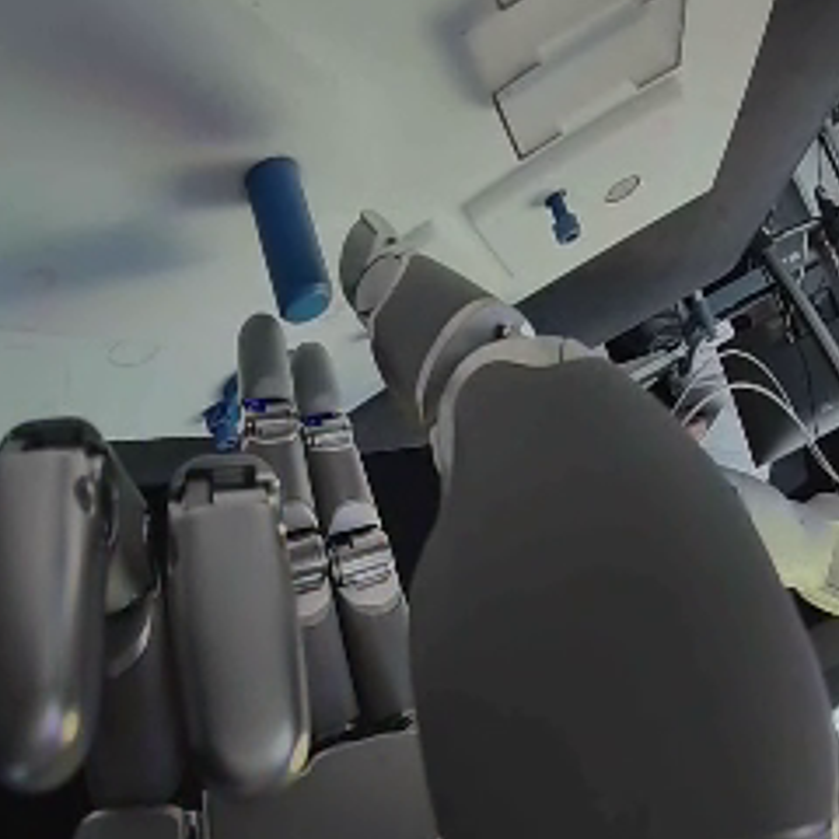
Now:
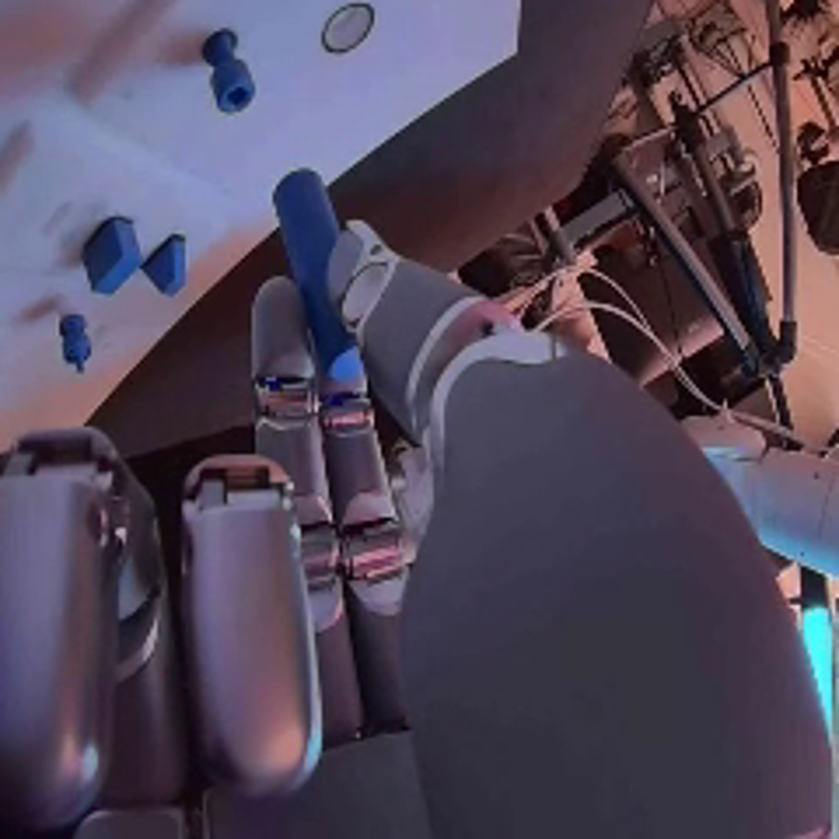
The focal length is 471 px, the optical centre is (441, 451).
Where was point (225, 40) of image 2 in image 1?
[561, 196]
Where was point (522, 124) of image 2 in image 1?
[702, 231]
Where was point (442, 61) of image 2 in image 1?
[663, 197]
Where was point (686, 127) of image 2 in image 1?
[831, 220]
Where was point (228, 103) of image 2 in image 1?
[564, 241]
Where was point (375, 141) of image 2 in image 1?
[605, 247]
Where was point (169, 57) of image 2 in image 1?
[524, 197]
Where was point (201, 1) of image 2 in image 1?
[554, 169]
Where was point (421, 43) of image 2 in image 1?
[655, 188]
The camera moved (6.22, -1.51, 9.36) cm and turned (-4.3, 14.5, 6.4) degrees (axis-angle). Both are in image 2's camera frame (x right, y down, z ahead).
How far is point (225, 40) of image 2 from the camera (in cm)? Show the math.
Match in image 1: (561, 196)
Lens distortion: too large to triangulate
Depth by eye ≈ 12.3 cm
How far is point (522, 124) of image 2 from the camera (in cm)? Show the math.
Match in image 1: (702, 231)
Lens distortion: too large to triangulate
Depth by eye ≈ 34.8 cm
